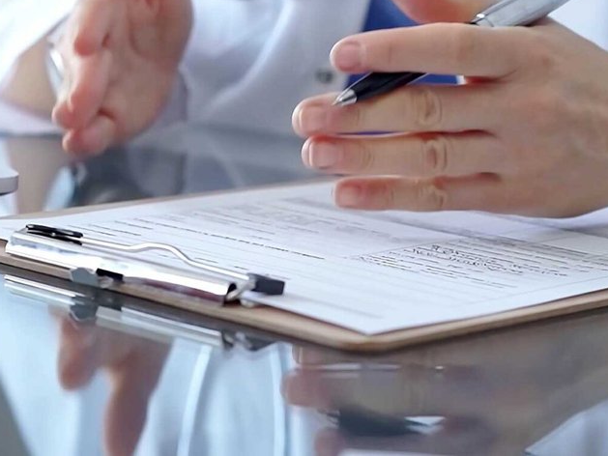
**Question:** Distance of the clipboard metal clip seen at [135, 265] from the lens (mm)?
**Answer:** Around 763 mm.

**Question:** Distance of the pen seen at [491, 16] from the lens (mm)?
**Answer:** Around 888 mm.

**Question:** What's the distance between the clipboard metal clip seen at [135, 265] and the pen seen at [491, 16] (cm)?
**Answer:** Around 20.6 cm.

